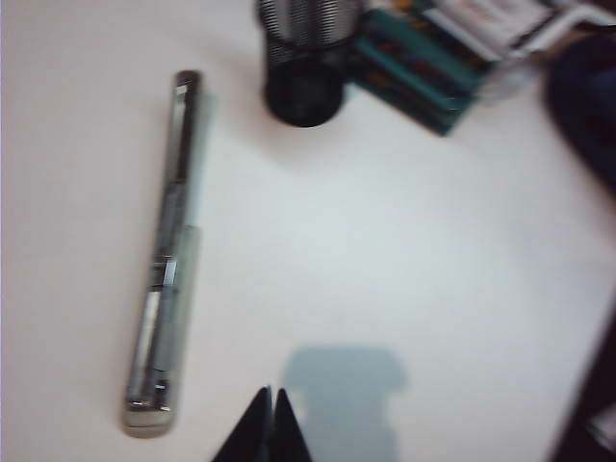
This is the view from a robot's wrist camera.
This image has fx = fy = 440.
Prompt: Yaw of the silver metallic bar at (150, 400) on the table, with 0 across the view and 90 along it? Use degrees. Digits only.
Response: 88

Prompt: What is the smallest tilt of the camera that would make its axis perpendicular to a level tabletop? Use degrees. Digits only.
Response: 22

